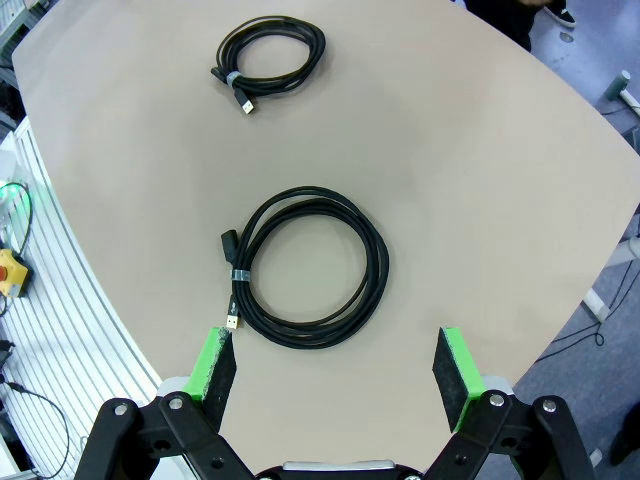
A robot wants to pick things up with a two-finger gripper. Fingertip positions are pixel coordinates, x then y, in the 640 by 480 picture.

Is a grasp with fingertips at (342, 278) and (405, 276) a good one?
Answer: Yes

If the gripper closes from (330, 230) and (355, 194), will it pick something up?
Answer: Yes

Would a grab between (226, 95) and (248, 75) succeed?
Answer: Yes

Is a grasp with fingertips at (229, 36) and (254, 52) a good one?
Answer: Yes

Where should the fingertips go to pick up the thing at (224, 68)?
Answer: [[208, 85], [246, 66]]

